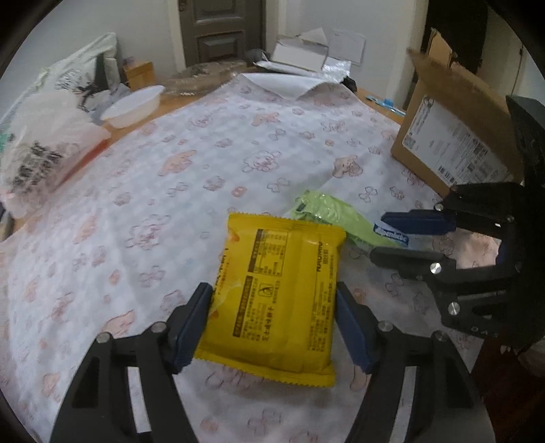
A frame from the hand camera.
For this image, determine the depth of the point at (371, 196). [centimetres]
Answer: The depth is 18.5 cm.
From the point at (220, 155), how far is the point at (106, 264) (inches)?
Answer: Just about 6.4 in.
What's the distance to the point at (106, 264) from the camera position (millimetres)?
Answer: 140 mm, roughly.
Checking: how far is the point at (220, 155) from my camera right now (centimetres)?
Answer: Somewhere near 21.5 cm.
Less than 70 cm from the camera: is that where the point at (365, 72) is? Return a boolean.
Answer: False
